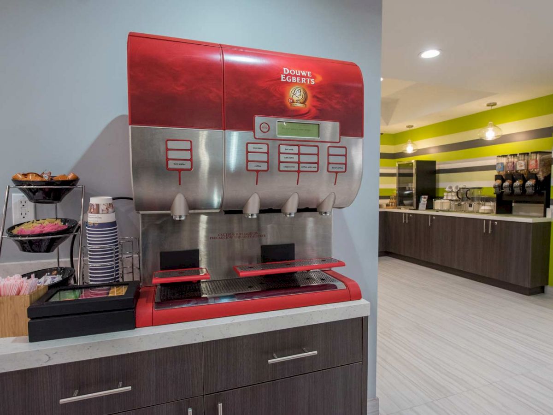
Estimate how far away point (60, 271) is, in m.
1.172
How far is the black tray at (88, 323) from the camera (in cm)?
88.4
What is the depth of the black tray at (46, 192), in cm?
115.5
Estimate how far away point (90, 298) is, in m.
0.886
